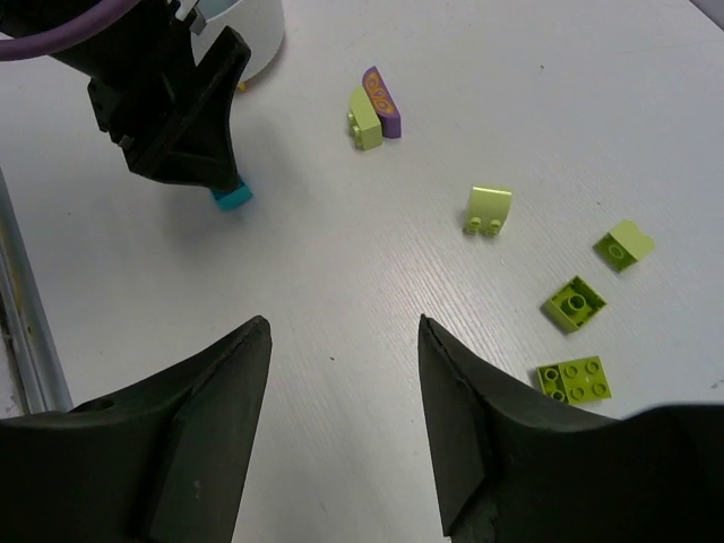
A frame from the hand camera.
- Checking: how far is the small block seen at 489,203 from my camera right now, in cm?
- 35.3 cm.
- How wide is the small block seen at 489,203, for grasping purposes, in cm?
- 3.2 cm.
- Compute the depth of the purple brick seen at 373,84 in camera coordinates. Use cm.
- 41.0 cm.
